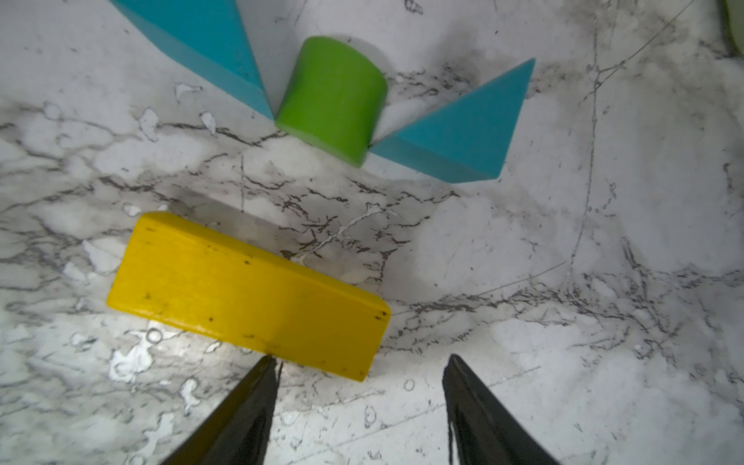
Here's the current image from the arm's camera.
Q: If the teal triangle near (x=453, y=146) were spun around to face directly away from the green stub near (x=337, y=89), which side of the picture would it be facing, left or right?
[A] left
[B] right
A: [B]
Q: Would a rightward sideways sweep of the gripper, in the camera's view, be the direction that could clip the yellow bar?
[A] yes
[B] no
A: [B]
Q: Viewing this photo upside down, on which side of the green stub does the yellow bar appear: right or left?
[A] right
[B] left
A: [A]
